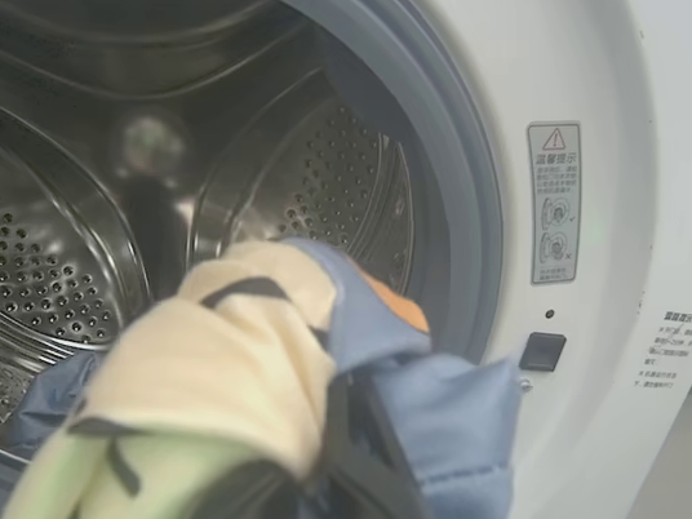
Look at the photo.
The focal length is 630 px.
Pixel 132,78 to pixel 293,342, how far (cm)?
53.1 cm.
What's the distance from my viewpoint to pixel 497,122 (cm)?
28.5 cm.
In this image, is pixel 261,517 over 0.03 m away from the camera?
Yes.
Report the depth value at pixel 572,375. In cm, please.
34.8 cm.
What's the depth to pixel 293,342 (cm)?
7.8 cm.
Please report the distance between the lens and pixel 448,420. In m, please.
0.090 m.
